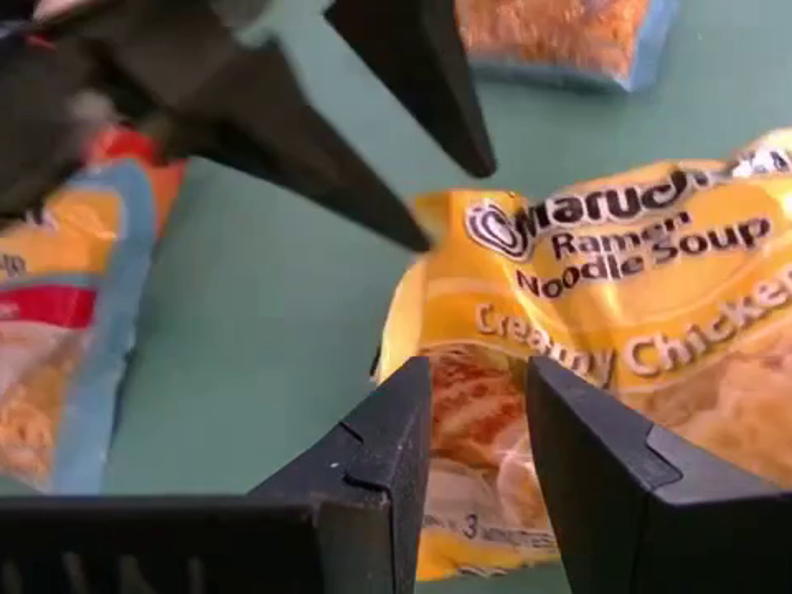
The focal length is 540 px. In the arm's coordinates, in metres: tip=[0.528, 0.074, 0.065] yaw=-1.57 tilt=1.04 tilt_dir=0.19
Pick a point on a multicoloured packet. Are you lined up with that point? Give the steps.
Multicoloured packet: at (558, 42)
Where the gripper would land if it went straight down: (512, 427)
Error right in the picture ≈ 0.030 m
Error up in the picture ≈ 0.170 m
Picture right, in the arm's axes = (cos(yaw), sin(yaw)) = (cos(-1.57), sin(-1.57)) = (0.001, -1.000)
Picture up, in the arm's axes = (-sin(yaw), cos(yaw)) = (1.000, 0.001)
Move = error right × picture right + error up × picture up = 0.030 × (0.001, -1.000) + 0.170 × (1.000, 0.001) = (0.170, -0.030) m
Goal = tip + move = (0.528, 0.074) + (0.170, -0.030) = (0.698, 0.044) m
Distance to move = √(0.170² + (-0.030)²) = 0.173 m
Lined up (within 0.02 m)? 0.173 ≥ 0.02, so no
